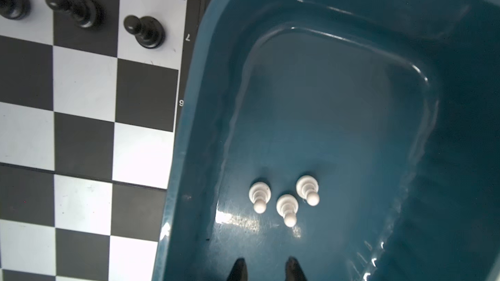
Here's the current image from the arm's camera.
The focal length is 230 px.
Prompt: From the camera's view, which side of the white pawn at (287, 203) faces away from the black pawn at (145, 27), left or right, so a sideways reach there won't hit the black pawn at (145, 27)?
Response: Right.

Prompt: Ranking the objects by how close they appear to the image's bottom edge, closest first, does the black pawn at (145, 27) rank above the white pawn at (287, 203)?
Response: No.

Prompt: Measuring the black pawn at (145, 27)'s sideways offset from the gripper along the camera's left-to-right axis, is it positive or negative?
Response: Negative.

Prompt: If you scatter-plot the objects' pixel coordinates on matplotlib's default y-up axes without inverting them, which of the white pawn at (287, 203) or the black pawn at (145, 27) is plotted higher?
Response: The white pawn.

